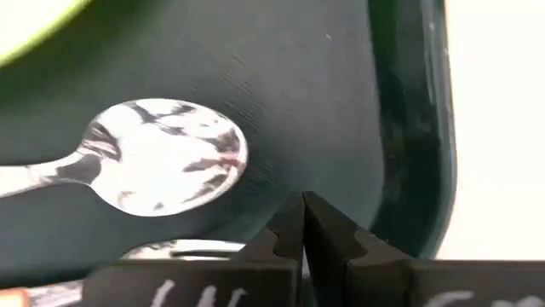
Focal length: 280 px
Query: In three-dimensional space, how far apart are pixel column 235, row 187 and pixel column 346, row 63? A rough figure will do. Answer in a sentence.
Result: The direct distance between pixel column 235, row 187 and pixel column 346, row 63 works out to 0.07 m.
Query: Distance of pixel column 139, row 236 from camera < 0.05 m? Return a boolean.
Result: False
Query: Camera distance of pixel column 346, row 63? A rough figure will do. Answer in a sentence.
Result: The z-distance from the camera to pixel column 346, row 63 is 0.12 m.
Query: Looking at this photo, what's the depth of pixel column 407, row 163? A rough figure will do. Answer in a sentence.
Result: The distance from the camera to pixel column 407, row 163 is 0.13 m.
